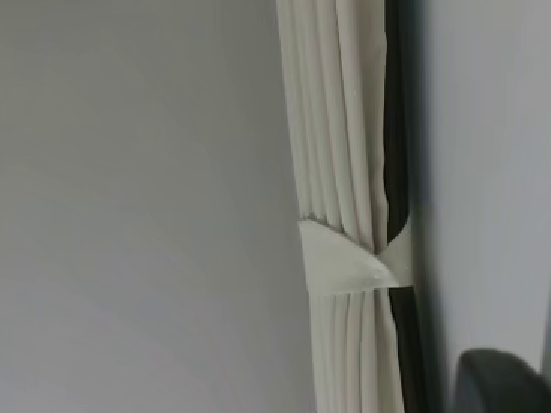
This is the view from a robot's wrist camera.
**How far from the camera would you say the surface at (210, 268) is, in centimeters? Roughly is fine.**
116 cm

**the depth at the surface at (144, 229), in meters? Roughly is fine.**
1.15 m

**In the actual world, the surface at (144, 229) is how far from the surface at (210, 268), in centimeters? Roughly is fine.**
10 cm

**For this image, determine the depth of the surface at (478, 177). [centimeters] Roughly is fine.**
78 cm

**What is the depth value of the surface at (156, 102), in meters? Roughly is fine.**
1.14 m

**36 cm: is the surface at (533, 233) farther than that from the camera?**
yes

